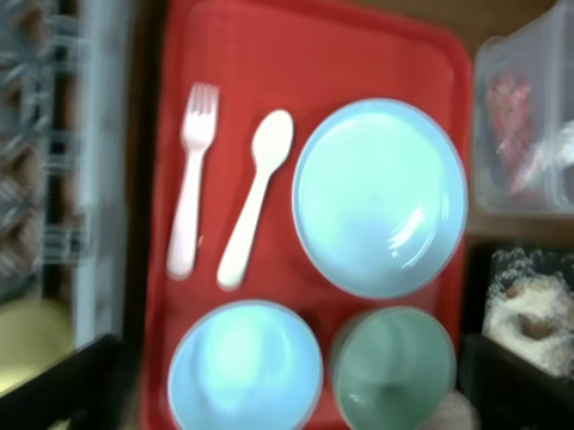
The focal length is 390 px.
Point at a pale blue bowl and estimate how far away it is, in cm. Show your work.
Location: (378, 184)
Edge pixels: (379, 99), (379, 298)
Apparent size = 298 - 99 = 199 px
Physical size ~ 18.6 cm
Depth = focal length * physical size / apparent size = 390 * 18.6 / 199 = 36.5 cm
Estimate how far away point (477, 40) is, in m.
0.414
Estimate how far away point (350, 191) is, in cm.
36.9
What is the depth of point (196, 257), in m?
0.327
